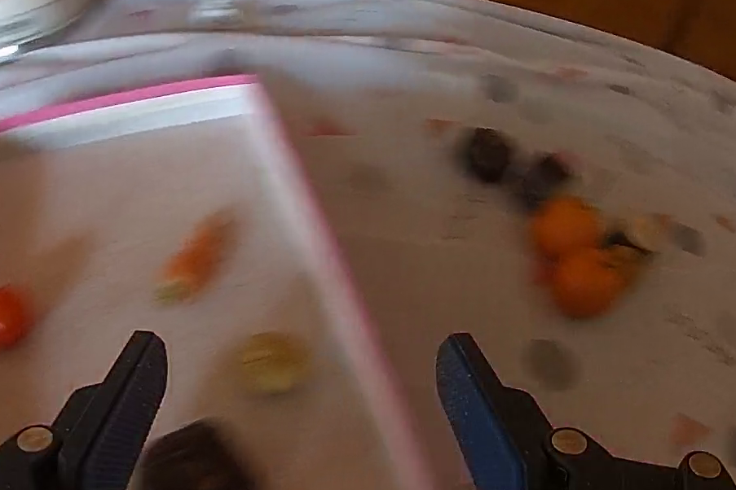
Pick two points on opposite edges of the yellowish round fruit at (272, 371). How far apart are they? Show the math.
Physical size ≈ 2.6 cm
Edges: (272, 332), (272, 395)
Size in pixels = 395 - 332 = 63 px
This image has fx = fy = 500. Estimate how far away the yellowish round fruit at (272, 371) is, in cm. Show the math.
Depth = focal length × physical size / size in pixels = 500 × 2.6 / 63 = 20.6 cm
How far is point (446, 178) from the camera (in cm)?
32.0
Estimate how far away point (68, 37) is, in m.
0.424
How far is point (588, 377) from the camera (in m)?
0.221
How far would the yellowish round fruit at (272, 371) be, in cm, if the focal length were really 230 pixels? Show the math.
Depth = focal length × physical size / size in pixels = 230 × 2.6 / 63 = 9.5 cm
